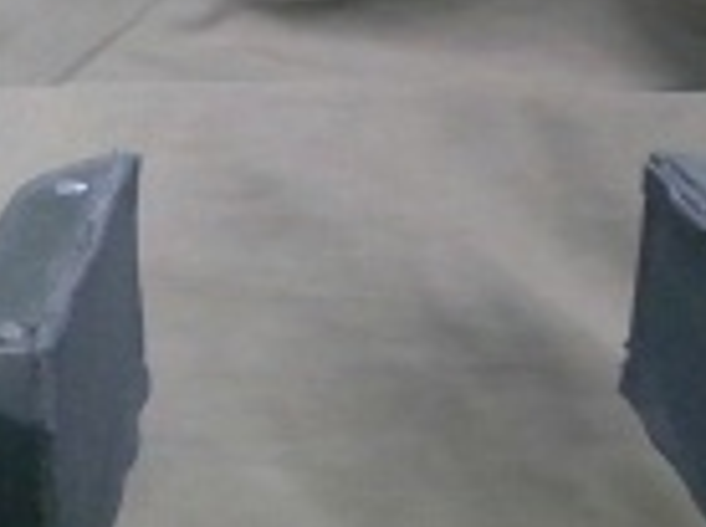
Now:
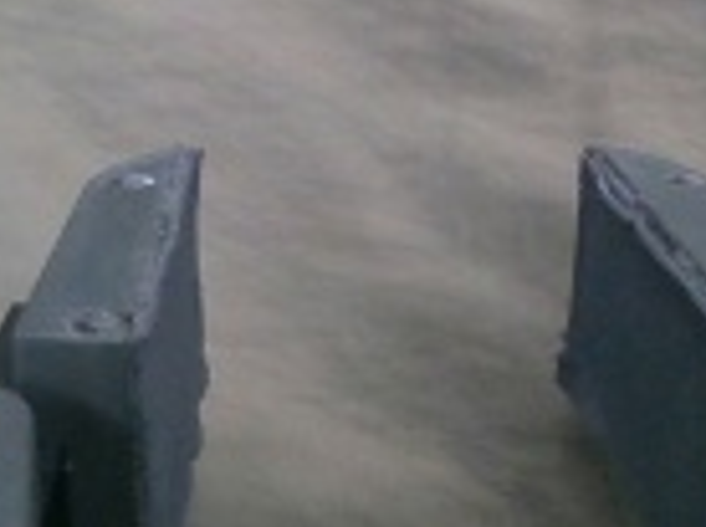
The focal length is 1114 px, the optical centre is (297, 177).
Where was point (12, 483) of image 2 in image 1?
on the gripper
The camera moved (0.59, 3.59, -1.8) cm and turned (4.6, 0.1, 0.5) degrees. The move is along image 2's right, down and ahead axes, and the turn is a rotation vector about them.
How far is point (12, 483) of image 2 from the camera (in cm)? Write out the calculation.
In image 1: it moves with the camera, so can't triangulate
Depth by eye: about 6.8 cm
